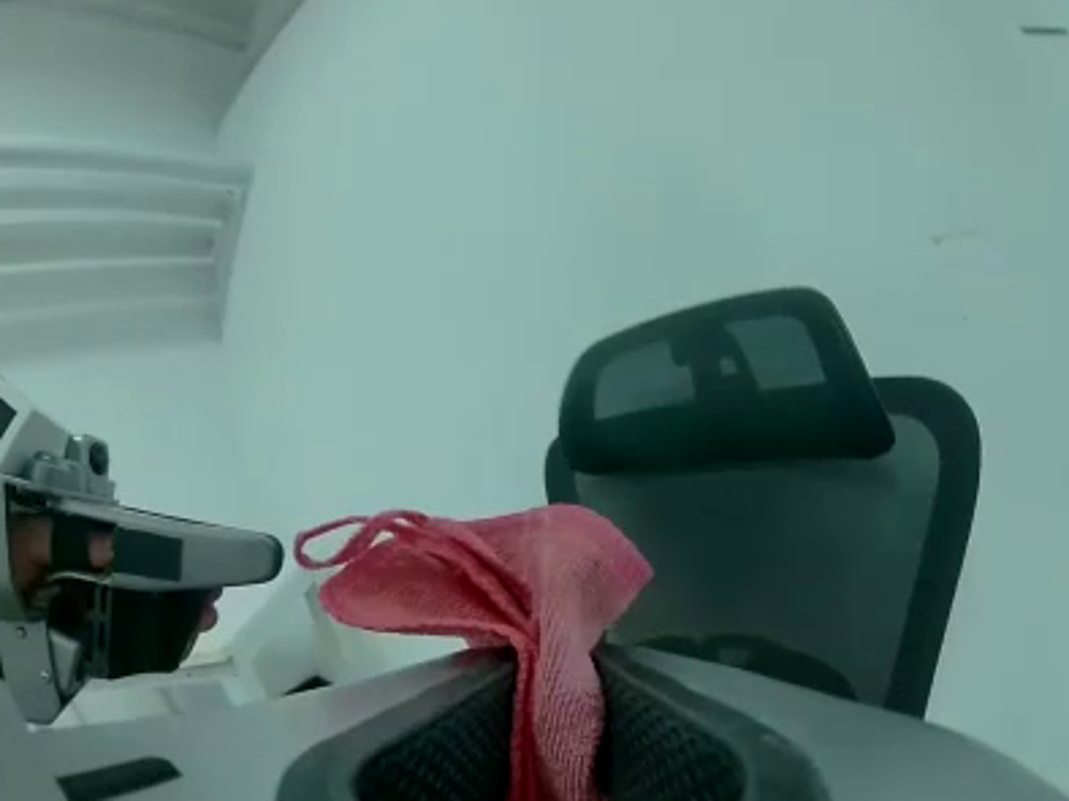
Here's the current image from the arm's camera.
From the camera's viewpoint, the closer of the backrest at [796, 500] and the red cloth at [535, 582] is the red cloth.
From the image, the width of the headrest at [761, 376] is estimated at 18cm.
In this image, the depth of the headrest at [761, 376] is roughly 38cm.
